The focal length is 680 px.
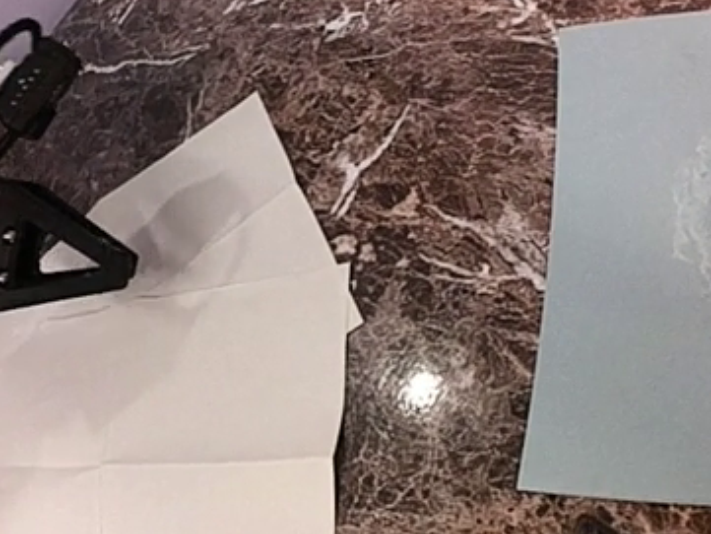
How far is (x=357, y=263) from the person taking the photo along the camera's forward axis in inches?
12.41

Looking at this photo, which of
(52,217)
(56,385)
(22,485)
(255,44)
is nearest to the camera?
(52,217)

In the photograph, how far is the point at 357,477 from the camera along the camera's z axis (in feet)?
0.88

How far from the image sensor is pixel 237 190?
14.79 inches

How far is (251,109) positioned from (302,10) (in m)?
0.08

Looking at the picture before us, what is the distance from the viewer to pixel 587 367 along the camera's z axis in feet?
0.79

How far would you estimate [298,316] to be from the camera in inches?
12.48

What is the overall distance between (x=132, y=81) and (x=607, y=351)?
16.02 inches

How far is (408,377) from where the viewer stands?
277 mm

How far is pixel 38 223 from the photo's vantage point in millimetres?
306

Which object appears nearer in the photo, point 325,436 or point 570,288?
point 570,288

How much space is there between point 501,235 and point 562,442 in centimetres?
9.4

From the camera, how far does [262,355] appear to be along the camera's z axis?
31.6cm

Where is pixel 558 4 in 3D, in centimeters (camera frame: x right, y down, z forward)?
(10.9, -13.4, 32.6)

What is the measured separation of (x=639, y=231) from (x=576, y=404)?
0.07 meters

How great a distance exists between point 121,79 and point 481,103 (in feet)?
1.04

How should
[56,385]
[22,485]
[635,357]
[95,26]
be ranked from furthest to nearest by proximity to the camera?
[95,26], [56,385], [22,485], [635,357]

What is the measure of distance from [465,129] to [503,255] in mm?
73

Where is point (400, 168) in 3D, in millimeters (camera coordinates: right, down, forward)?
(22, -48, 329)

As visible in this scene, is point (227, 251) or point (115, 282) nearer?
point (115, 282)

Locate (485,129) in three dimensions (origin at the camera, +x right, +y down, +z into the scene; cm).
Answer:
(6.3, -6.5, 31.4)

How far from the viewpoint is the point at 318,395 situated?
292 mm

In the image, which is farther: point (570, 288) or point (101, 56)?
point (101, 56)
